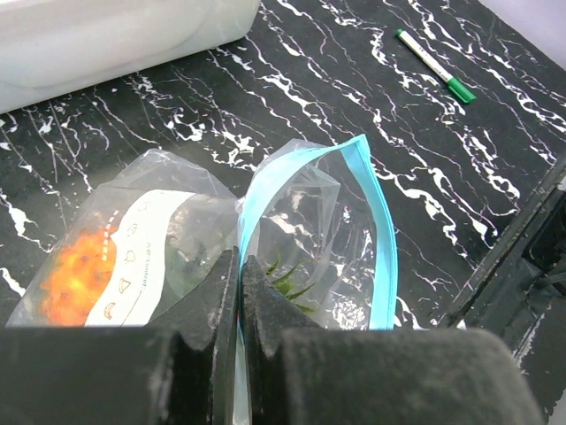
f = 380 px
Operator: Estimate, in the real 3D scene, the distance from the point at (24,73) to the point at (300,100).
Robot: Around 28.9 centimetres, point to point.
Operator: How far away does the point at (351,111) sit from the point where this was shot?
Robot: I'd say 48.0 centimetres.
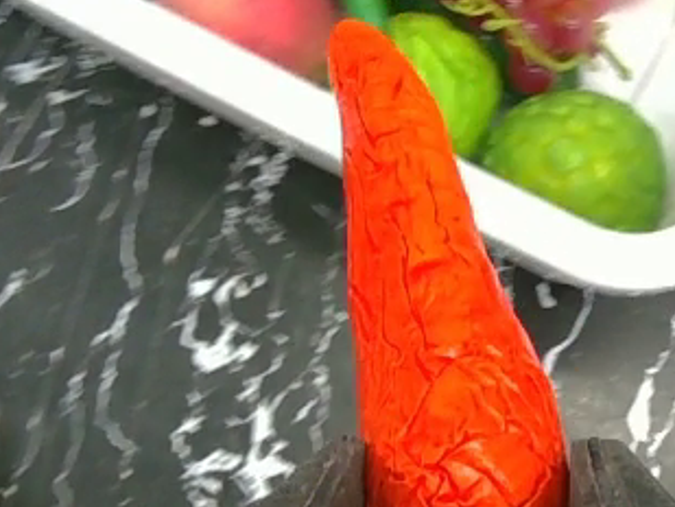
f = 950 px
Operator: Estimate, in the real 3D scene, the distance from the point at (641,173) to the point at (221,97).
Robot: Around 15.8 centimetres, point to point.
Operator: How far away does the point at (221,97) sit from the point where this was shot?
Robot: I'd say 28.4 centimetres.
